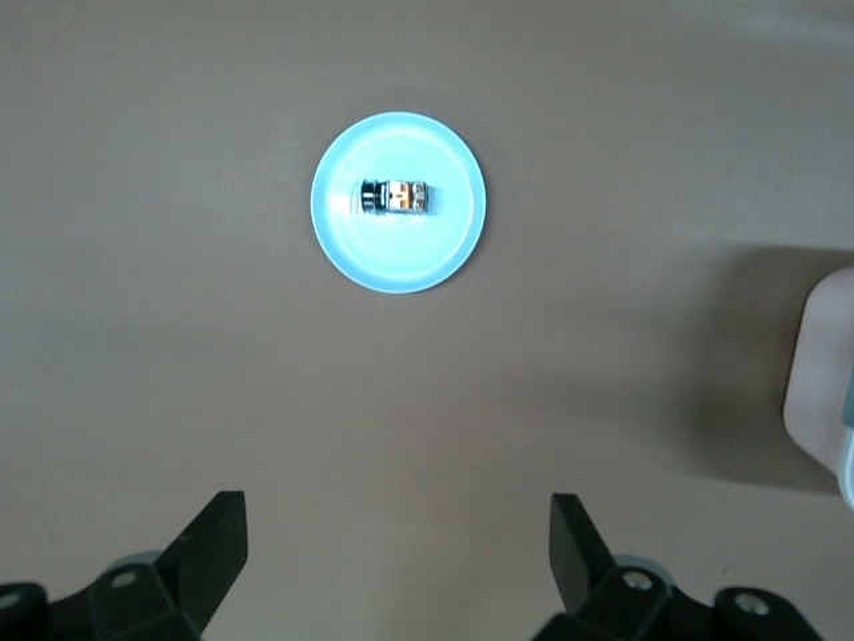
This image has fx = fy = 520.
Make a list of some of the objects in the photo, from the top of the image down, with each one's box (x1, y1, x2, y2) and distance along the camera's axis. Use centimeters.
1. light blue plate: [311, 112, 486, 294], 56.2 cm
2. white plastic container: [783, 267, 854, 510], 46.7 cm

